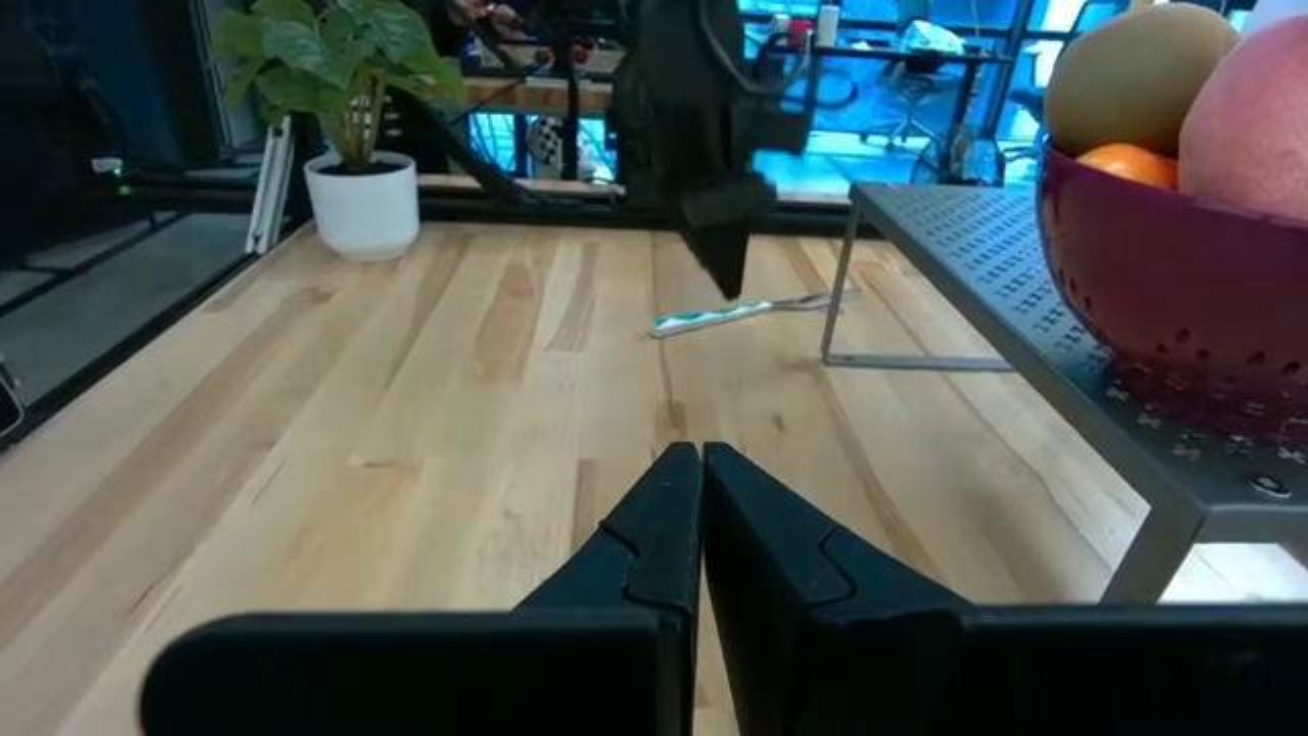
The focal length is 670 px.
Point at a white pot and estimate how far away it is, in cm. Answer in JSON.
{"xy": [364, 205], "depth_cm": 58.9}
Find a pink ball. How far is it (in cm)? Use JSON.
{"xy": [1241, 162], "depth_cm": 15.6}
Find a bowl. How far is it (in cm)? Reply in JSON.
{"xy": [1178, 268], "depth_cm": 16.8}
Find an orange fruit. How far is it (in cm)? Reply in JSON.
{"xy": [1125, 160], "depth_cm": 18.9}
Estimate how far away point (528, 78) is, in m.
1.66
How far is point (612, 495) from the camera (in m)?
0.36
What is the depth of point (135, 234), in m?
0.67
